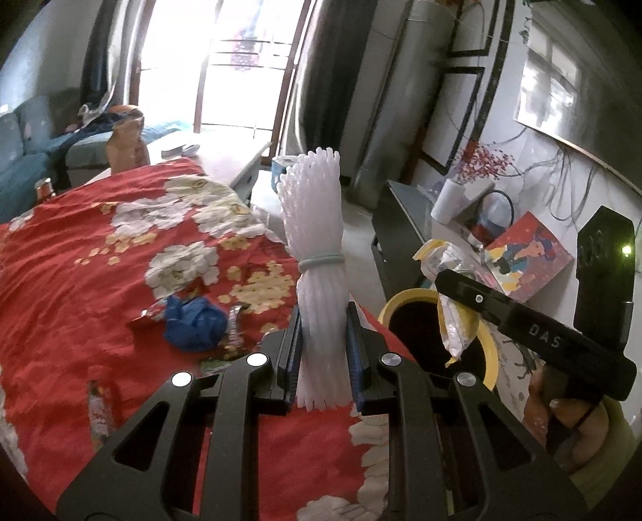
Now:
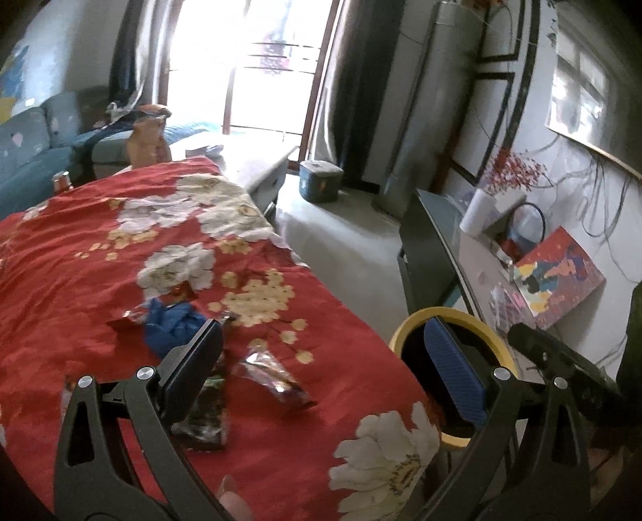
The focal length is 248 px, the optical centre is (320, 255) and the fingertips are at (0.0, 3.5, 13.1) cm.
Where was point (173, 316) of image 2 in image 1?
[193, 309]
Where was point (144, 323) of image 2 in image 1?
[164, 319]
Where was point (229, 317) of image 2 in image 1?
[241, 307]
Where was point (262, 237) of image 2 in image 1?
[258, 233]
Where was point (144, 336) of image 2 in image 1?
[166, 332]
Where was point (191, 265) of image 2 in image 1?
[197, 262]
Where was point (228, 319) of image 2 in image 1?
[240, 308]
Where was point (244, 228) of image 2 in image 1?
[239, 226]
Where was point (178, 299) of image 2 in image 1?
[191, 295]
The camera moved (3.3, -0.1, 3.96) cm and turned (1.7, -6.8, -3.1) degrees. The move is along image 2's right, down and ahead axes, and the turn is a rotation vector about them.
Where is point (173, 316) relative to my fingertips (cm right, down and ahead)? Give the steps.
In image 1: (193, 309)
Lens distortion: too large to triangulate
Depth ≈ 20.3 cm
Right of the camera ≈ -14.2 cm
Down from the camera ≈ 5.9 cm
Offset = (right, down, depth) − fingertips = (-14.2, 5.9, 20.3) − (0.0, 3.5, 13.1) = (-14.2, 2.4, 7.2) cm
Between the fingers? no
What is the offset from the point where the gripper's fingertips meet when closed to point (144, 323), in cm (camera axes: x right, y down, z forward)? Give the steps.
In image 1: (164, 319)
Lens distortion: too large to triangulate
Depth ≈ 19.5 cm
Right of the camera ≈ -17.7 cm
Down from the camera ≈ 6.9 cm
Offset = (right, down, depth) − fingertips = (-17.7, 6.9, 19.5) − (0.0, 3.5, 13.1) = (-17.7, 3.4, 6.4) cm
Between the fingers? no
